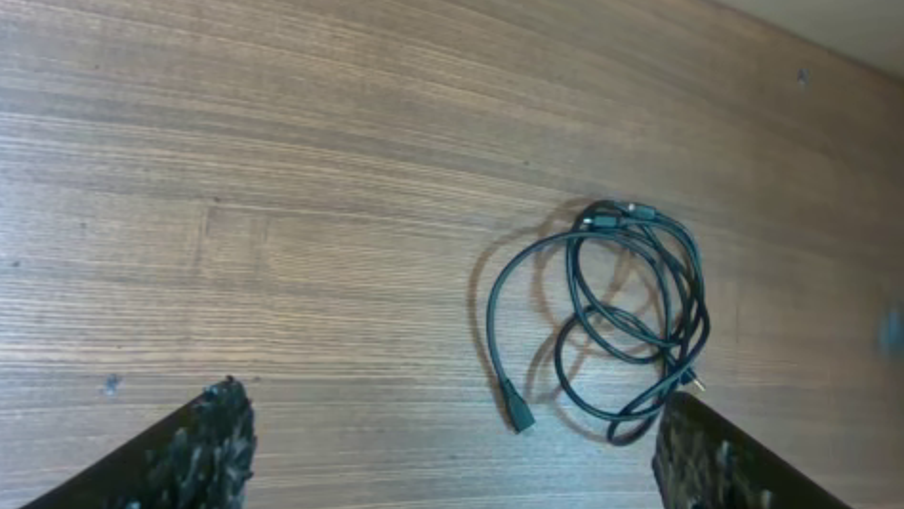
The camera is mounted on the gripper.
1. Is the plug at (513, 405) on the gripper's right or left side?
right
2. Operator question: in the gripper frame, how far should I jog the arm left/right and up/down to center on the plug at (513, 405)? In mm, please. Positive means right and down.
(37, 262)
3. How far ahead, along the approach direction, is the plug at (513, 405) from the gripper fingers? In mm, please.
270
